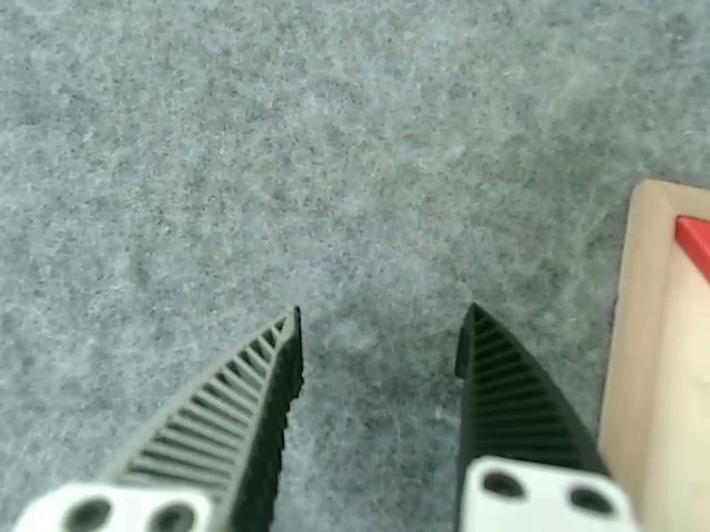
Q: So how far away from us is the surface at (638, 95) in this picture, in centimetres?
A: 11.8cm.
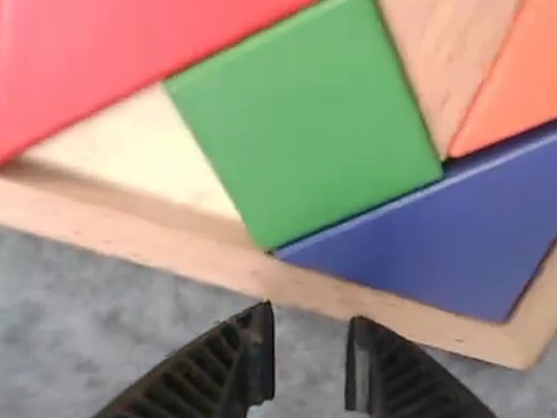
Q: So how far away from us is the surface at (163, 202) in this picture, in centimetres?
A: 12.4cm.
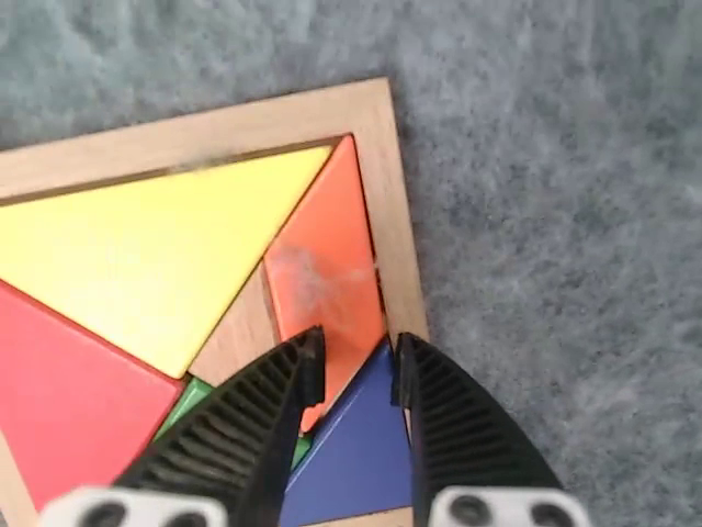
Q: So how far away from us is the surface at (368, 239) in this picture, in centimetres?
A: 12.4cm.
